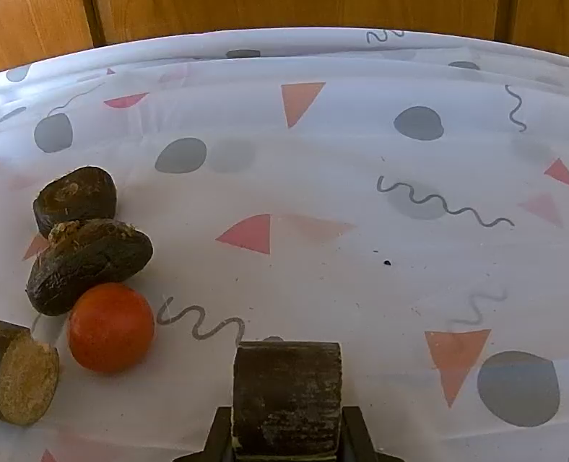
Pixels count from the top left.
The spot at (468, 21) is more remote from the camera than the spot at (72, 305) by 21.5 cm.
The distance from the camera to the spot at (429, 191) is 20.9 cm.
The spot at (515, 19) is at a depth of 34.8 cm.
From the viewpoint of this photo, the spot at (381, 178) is 21.8 cm away.
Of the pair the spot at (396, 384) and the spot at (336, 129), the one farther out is the spot at (336, 129).
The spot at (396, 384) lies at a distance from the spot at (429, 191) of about 11.1 cm.
